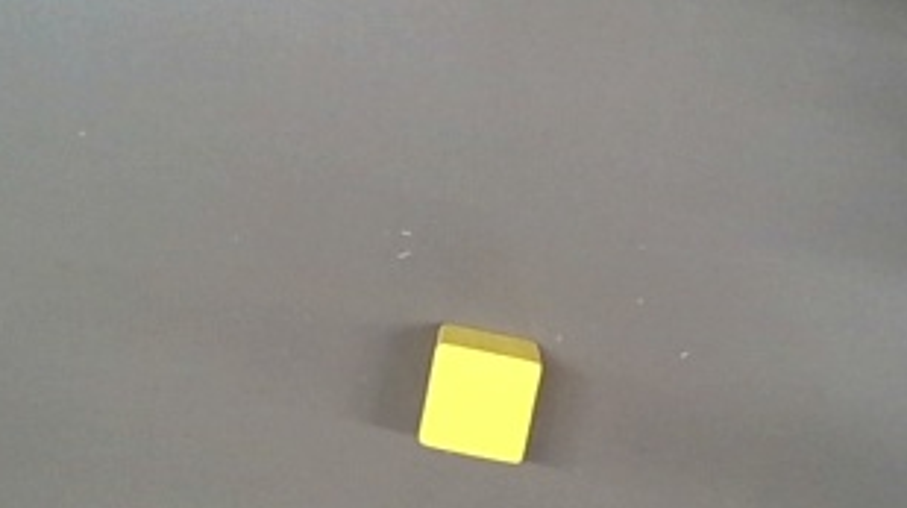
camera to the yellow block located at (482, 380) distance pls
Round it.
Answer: Approximately 21 inches.
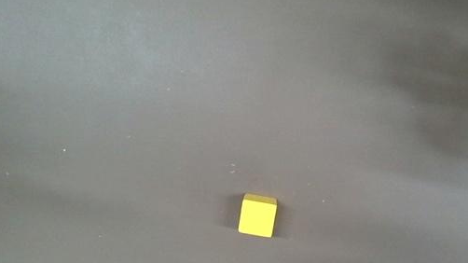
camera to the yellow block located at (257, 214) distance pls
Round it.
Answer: Approximately 20 inches.
